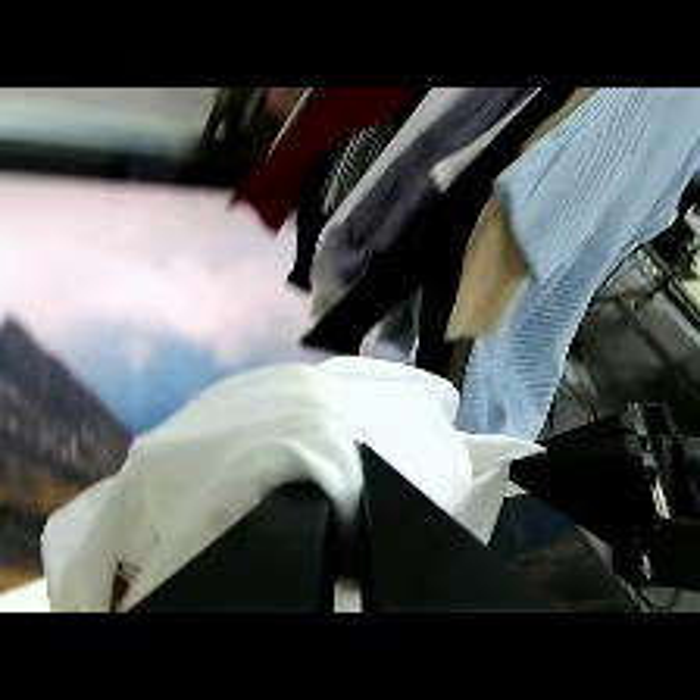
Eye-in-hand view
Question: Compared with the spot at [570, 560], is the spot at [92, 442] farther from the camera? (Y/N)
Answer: N.

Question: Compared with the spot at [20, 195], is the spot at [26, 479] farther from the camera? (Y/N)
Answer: N.

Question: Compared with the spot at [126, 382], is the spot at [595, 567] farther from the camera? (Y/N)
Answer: Y.

